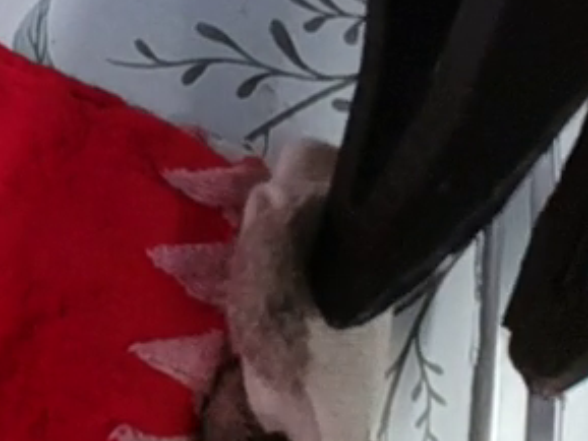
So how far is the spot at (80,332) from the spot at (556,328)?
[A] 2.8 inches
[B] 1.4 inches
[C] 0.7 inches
[A]

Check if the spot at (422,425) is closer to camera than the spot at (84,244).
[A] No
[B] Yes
[A]

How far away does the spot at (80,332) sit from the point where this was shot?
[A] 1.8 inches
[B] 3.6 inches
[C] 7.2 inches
[B]

